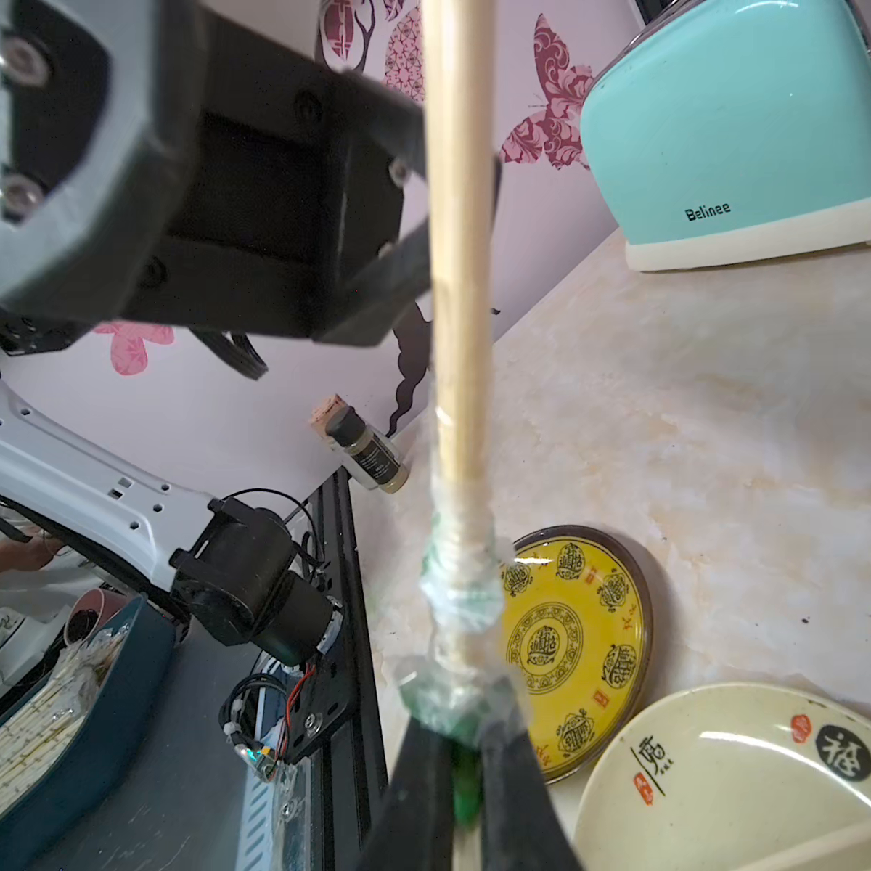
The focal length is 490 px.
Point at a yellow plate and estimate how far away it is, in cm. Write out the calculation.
Position in the image: (579, 615)
Edge pixels: (574, 526), (583, 764)
Size in the image = √((583 − 574)² + (764 − 526)²) = 238 px
Actual size ≈ 13.4 cm
Depth = focal length × actual size ÷ size in the image = 490 × 13.4 ÷ 238 = 27.6 cm
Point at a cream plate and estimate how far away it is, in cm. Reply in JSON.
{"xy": [739, 769], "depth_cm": 20.5}
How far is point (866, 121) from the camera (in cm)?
30.9
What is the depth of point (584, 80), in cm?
68.5
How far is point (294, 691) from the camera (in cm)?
41.2
